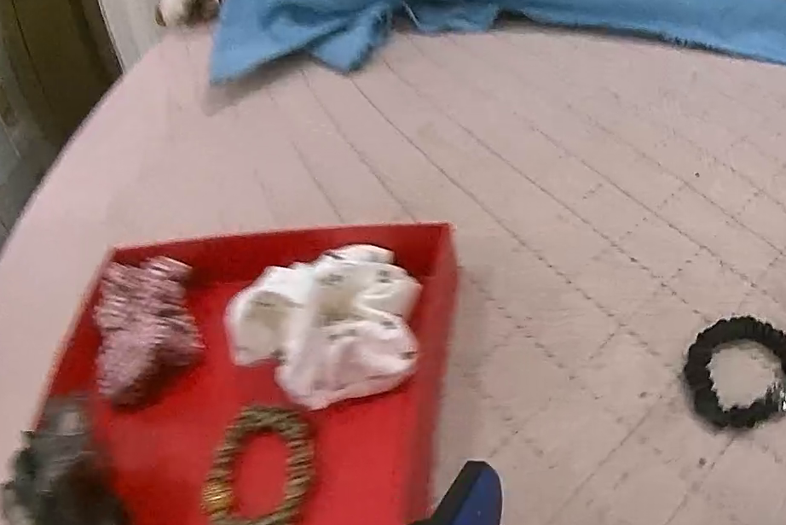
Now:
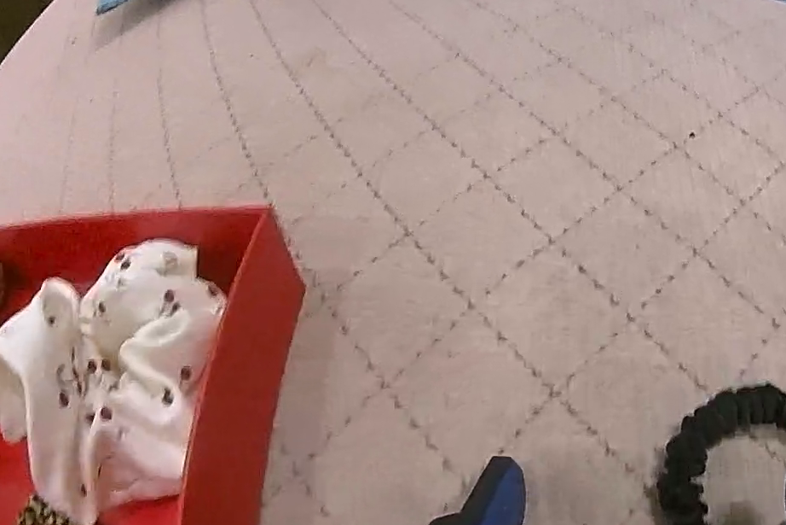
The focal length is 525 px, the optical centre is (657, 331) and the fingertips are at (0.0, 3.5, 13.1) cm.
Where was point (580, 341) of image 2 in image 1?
[635, 298]
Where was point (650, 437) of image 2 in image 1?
[678, 347]
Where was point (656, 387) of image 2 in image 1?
[681, 321]
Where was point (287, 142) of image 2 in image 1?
[424, 190]
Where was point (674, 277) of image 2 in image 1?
[690, 261]
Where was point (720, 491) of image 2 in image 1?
[721, 374]
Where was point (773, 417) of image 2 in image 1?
[752, 335]
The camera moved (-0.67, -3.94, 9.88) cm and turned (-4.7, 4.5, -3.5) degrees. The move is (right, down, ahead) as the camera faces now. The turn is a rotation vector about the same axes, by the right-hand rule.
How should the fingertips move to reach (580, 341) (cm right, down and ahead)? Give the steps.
Match in image 1: (635, 298)
Lens distortion: small
Corrected for the turn = (635, 298) rotated by (4.7, -4.5, 3.5) degrees = (597, 252)
Disparity in y = 252 - 341 = -89 px
Pixels from centre = 252 - 331 = -79 px
Depth = (focal length · move down - pixels from centre · move ahead) / disparity = (525 · (-3.94) - (-79) · 9.88) / (-89) = (-2068.5 - (-780.52)) / (-89) = -1287.98 / (-89) = 14.5 cm
Right of the camera = (x - centre x) · depth / focal length = (580 - 657) · 14.5 / 525 = -2.1 cm
Down from the camera = (y - centre y) · depth / focal length = (341 - 331) · 14.5 / 525 = 0.3 cm
From the fingertips = (right, down, depth) - fingertips = (-2.1, 0.3, 14.5) - (0.0, 3.5, 13.1) = (-2.1, -3.2, 1.4) cm
Between the fingers? no
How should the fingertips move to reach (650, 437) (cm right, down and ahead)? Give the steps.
Match in image 1: (678, 347)
Lens distortion: small
Corrected for the turn = (678, 347) rotated by (4.7, -4.5, 3.5) degrees = (637, 304)
Disparity in y = 304 - 437 = -133 px
Pixels from centre = 304 - 331 = -27 px
Depth = (focal length · move down - pixels from centre · move ahead) / disparity = (525 · (-3.94) - (-27) · 9.88) / (-133) = (-2068.5 - (-266.76)) / (-133) = -1801.74 / (-133) = 13.5 cm
Right of the camera = (x - centre x) · depth / focal length = (650 - 657) · 13.5 / 525 = -0.2 cm
Down from the camera = (y - centre y) · depth / focal length = (437 - 331) · 13.5 / 525 = 2.7 cm
From the fingertips = (right, down, depth) - fingertips = (-0.2, 2.7, 13.5) - (0.0, 3.5, 13.1) = (-0.2, -0.8, 0.4) cm
Between the fingers? maybe
